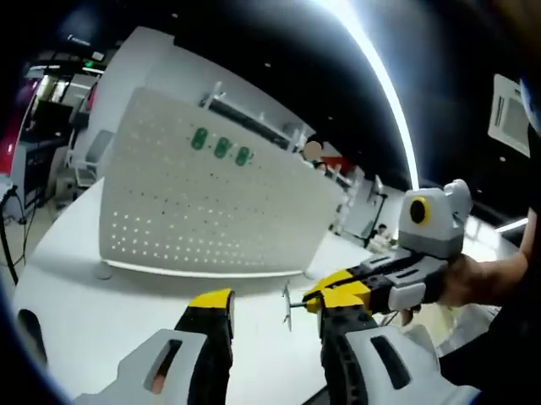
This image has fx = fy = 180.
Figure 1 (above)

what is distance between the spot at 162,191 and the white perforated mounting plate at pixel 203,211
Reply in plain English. The 3D distance between the spot at 162,191 and the white perforated mounting plate at pixel 203,211 comes to 0.100 meters.
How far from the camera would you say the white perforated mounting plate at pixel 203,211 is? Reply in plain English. From the look of it, the white perforated mounting plate at pixel 203,211 is 0.368 meters from the camera.
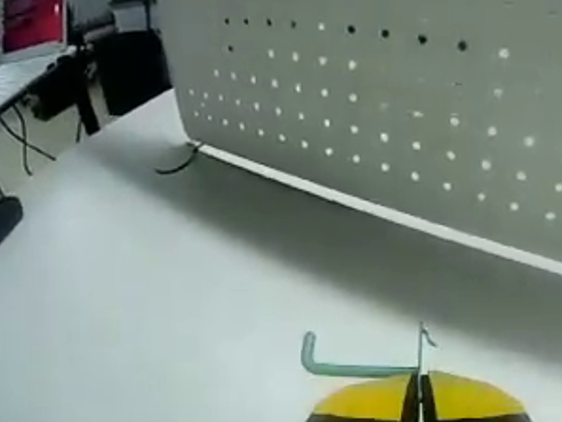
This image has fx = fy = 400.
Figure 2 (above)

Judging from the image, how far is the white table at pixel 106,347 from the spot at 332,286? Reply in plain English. The vector from the white table at pixel 106,347 to the spot at 332,286 has a length of 0.180 meters.
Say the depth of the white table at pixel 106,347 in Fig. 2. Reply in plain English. Measured from the camera, the white table at pixel 106,347 in Fig. 2 is 0.272 meters away.
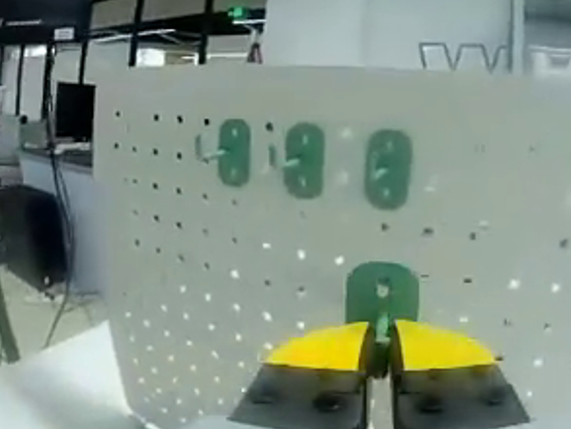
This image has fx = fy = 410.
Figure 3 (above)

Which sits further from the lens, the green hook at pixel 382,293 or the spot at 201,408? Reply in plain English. Between the spot at 201,408 and the green hook at pixel 382,293, the object deeper in the scene is the spot at 201,408.
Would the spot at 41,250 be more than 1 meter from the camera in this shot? Yes
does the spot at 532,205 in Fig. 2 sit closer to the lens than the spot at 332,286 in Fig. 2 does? Yes
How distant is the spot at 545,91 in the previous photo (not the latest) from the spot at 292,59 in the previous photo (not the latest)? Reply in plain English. The straight-line distance between the spot at 292,59 in the previous photo (not the latest) and the spot at 545,91 in the previous photo (not the latest) is 0.187 meters.
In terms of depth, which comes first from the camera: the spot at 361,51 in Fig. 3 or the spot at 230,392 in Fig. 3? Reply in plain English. Comparing how far the spot at 361,51 in Fig. 3 and the spot at 230,392 in Fig. 3 are from the camera, the nearer is the spot at 230,392 in Fig. 3.
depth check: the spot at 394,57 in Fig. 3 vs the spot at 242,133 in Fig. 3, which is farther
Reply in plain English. When the spot at 394,57 in Fig. 3 and the spot at 242,133 in Fig. 3 are compared by camera distance, the farther is the spot at 394,57 in Fig. 3.
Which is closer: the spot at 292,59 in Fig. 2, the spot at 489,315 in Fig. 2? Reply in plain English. Of the spot at 292,59 in Fig. 2 and the spot at 489,315 in Fig. 2, the one in front from the camera's view is the spot at 489,315 in Fig. 2.
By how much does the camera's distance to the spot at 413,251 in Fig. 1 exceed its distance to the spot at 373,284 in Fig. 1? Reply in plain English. The difference in camera distance, the spot at 413,251 in Fig. 1 minus the spot at 373,284 in Fig. 1, is 0.031 meters.
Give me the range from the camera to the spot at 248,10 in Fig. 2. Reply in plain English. Looking through the camera, the spot at 248,10 in Fig. 2 is about 0.296 meters away.
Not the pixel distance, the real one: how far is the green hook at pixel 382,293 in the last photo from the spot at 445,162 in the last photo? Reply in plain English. A string stretched from the green hook at pixel 382,293 in the last photo to the spot at 445,162 in the last photo would measure 0.103 meters.
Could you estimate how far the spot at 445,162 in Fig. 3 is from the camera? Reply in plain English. The distance from the camera to the spot at 445,162 in Fig. 3 is 0.207 meters.
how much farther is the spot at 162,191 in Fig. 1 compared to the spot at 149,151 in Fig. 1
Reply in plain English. How much farther the spot at 162,191 in Fig. 1 is than the spot at 149,151 in Fig. 1 from the camera: 0.042 meters.
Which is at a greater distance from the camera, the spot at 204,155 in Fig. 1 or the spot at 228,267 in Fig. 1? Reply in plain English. Of the spot at 204,155 in Fig. 1 and the spot at 228,267 in Fig. 1, the more distant from the viewpoint is the spot at 228,267 in Fig. 1.
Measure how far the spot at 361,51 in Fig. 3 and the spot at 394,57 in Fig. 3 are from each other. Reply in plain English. A straight line from the spot at 361,51 in Fig. 3 to the spot at 394,57 in Fig. 3 would be 0.231 meters long.
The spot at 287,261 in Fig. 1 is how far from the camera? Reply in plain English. The camera is separated from the spot at 287,261 in Fig. 1 by 0.606 meters.
